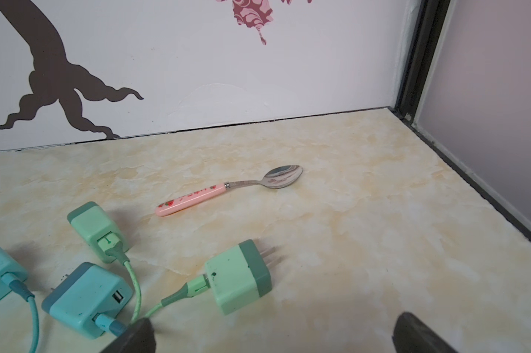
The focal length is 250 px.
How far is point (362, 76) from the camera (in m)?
0.47
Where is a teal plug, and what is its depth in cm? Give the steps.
Location: (93, 292)
Edges: (61, 283), (116, 314)
Span in pixels = sqrt((116 - 61)**2 + (314 - 283)**2) = 63 px
Real span ~ 5.0 cm
Depth = focal length * real span / span in pixels = 250 * 5.0 / 63 = 19.8 cm
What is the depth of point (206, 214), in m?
0.28
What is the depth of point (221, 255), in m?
0.21
